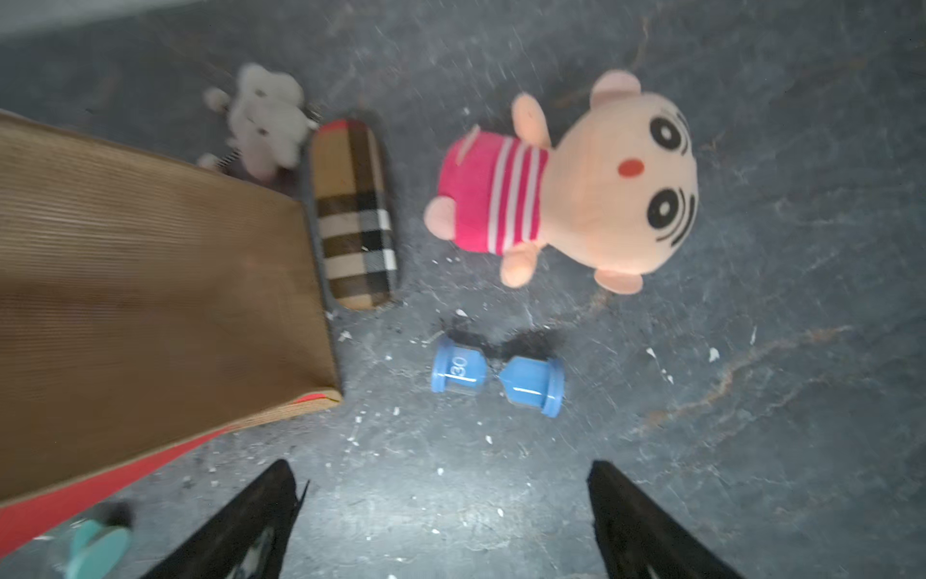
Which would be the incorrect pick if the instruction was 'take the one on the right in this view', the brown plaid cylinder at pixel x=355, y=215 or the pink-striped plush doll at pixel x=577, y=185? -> the brown plaid cylinder
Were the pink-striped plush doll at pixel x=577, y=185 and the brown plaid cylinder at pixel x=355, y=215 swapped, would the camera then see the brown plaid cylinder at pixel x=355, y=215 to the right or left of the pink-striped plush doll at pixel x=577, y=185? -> right
